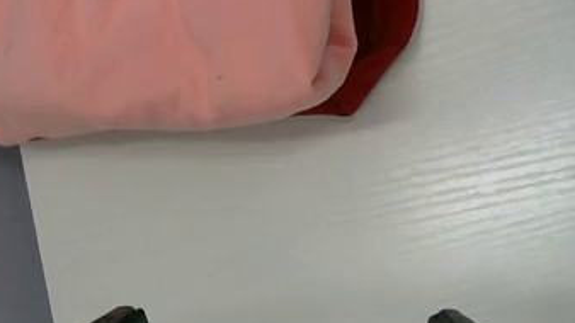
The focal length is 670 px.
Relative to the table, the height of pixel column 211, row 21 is 0.06 m.
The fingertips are 0.14 m off the table.
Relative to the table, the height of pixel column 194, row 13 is 0.05 m.
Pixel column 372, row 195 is 0.00 m above the table.
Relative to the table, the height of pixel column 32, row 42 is 0.06 m.
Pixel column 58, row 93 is 0.06 m above the table.
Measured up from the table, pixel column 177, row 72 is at 0.05 m.
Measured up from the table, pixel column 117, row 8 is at 0.05 m.
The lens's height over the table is 0.27 m.
